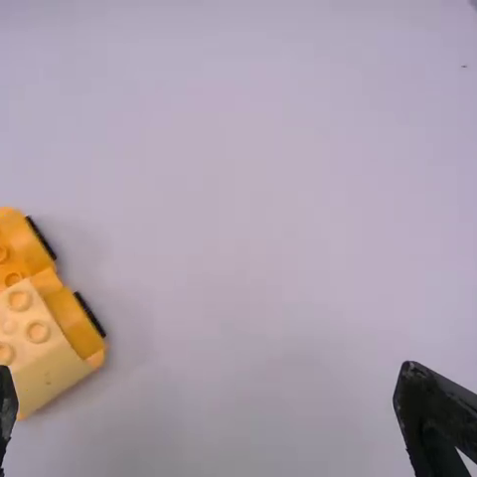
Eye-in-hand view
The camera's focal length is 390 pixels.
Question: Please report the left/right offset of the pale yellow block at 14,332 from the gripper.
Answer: Left: 7.9 centimetres.

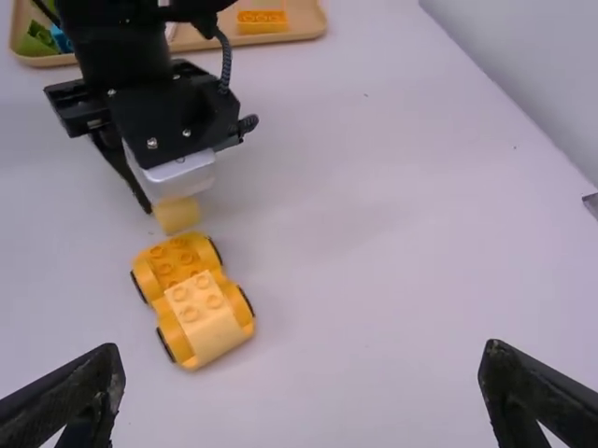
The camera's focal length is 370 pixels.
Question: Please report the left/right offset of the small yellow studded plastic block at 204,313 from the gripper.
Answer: Left: 6.1 centimetres.

